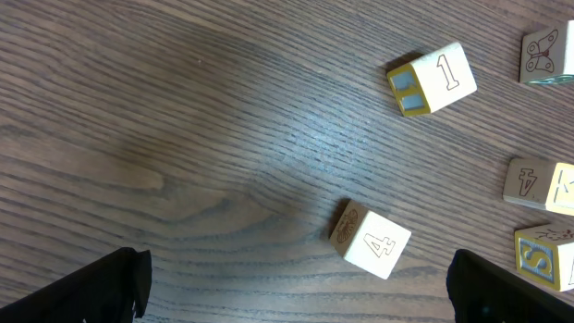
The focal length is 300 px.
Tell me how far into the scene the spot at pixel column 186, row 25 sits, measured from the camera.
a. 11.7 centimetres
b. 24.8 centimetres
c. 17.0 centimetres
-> c.
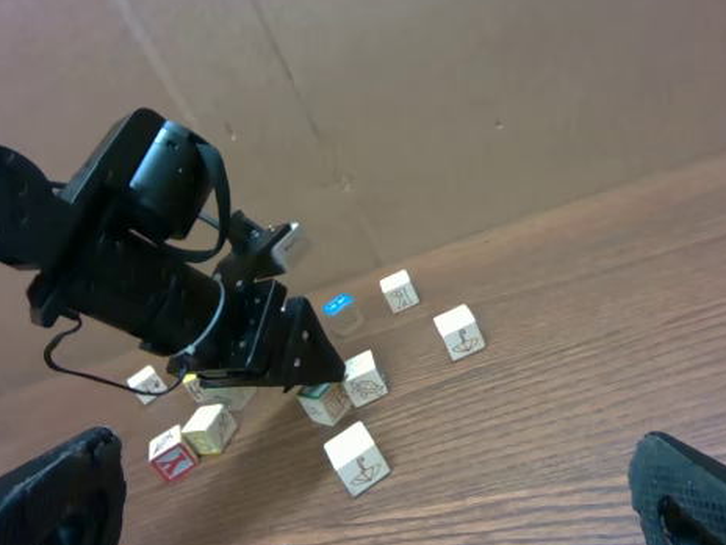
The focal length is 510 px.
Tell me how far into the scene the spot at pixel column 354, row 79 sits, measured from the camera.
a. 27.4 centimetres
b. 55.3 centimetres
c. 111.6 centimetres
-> b.
